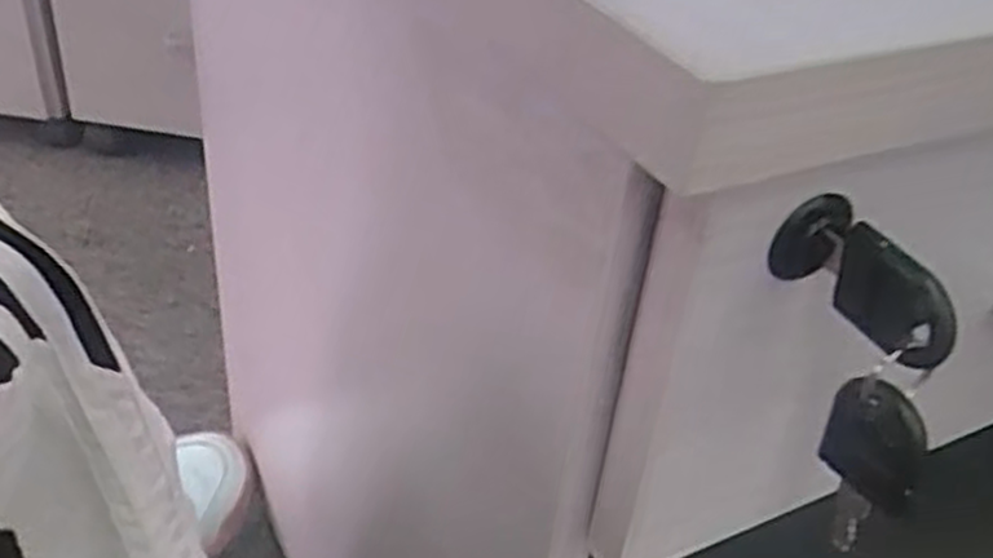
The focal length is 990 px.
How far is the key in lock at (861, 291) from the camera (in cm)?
21.1
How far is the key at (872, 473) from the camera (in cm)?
23.0
